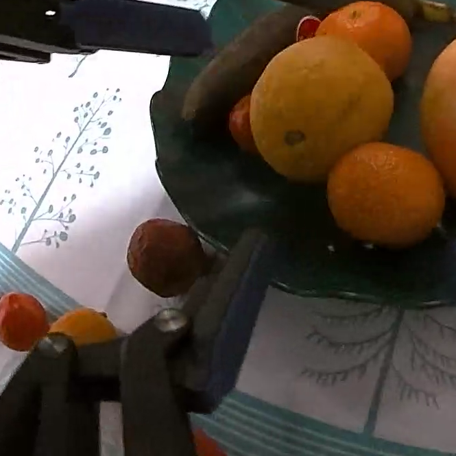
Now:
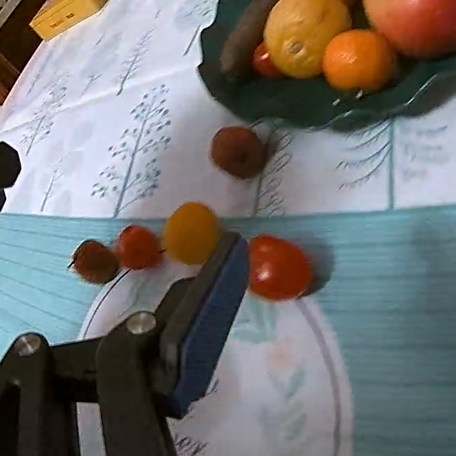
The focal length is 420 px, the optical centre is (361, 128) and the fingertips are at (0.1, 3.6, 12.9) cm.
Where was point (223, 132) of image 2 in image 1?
[153, 226]
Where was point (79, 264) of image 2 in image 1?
out of view
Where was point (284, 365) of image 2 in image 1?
out of view
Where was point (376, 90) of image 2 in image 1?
[395, 247]
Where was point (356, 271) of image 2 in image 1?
out of view
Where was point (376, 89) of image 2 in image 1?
[397, 247]
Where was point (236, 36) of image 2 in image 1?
[218, 68]
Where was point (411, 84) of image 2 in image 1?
[453, 254]
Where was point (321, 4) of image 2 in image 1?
[353, 82]
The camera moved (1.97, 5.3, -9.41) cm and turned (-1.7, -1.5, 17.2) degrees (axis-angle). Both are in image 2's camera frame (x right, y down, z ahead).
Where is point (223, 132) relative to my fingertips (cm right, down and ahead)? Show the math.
Same point in image 1: (153, 226)
Lens distortion: too large to triangulate
Depth by eye ≈ 24.1 cm
Right of the camera ≈ -8.3 cm
Down from the camera ≈ 0.2 cm
Offset = (right, down, depth) - fingertips = (-8.3, 0.2, 24.1) - (0.1, 3.6, 12.9) = (-8.4, -3.4, 11.2) cm
If I closed now, would that point be between the fingertips? no
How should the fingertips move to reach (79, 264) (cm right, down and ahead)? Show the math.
Same point in image 1: out of view, so can't triangulate
Depth by eye ≈ 22.2 cm
Right of the camera ≈ -18.7 cm
Down from the camera ≈ 9.0 cm
Offset = (right, down, depth) - fingertips = (-18.7, 9.0, 22.2) - (0.1, 3.6, 12.9) = (-18.8, 5.4, 9.3) cm
If I closed now, would that point be between the fingertips? no
